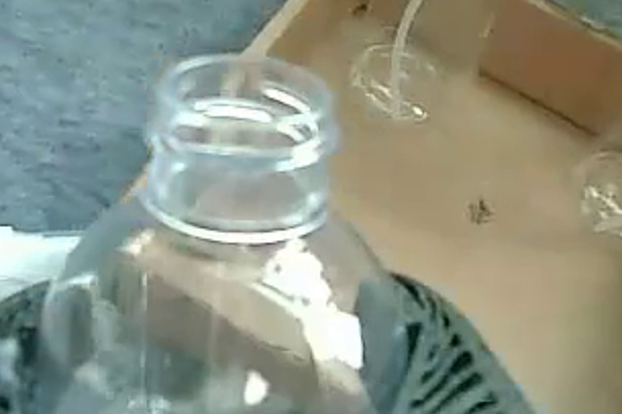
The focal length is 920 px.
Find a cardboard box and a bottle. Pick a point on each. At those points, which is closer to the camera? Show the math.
Cardboard box: at (616, 331), depth ≈ 28.4 cm
Bottle: at (221, 357), depth ≈ 9.9 cm
Depths: 9.9 < 28.4
Closer to the camera: bottle
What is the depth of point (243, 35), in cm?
33.2
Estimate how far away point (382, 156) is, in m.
0.309
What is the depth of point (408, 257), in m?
0.288
